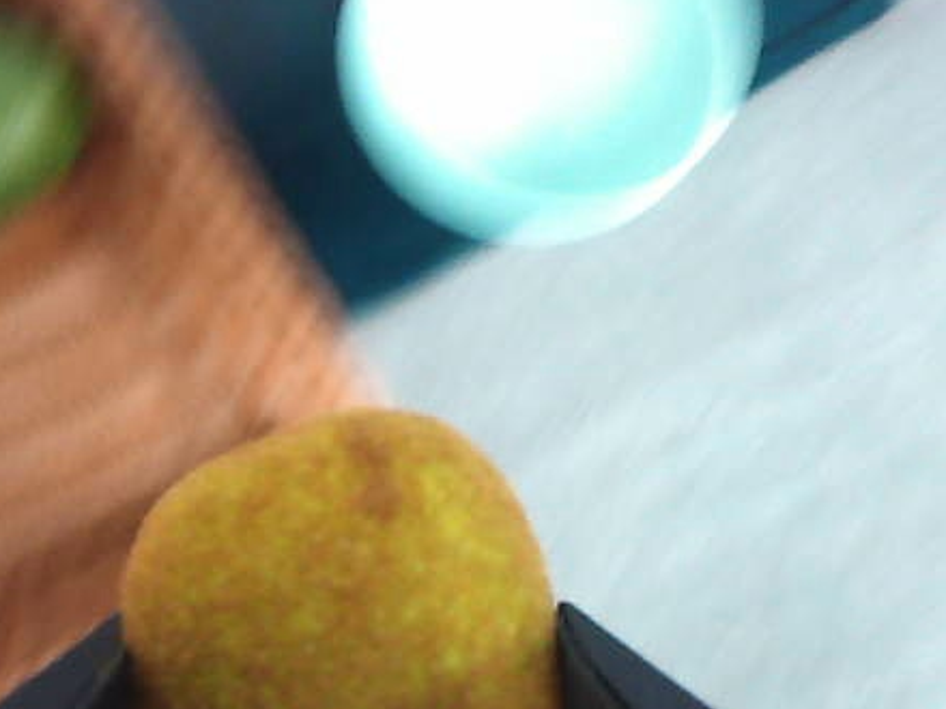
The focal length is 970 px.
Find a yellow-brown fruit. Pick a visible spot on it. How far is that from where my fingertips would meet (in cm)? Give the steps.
Where the fingertips would meet: at (357, 635), depth ≈ 12.3 cm
Yellow-brown fruit: at (353, 669), depth ≈ 10.6 cm
Ahead = object depth − fingertip depth = 10.6 − 12.3 = -1.7 cm
Right of the fingertips ≈ 0.0 cm
Down from the fingertips ≈ 0.0 cm
Distance = √(ahead² + right² + down²) = √((-1.7)² + 0.0² + 0.0²) = 1.7 cm
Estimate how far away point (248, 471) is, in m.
0.12
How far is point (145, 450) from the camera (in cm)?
34.6
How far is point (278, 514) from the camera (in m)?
0.12
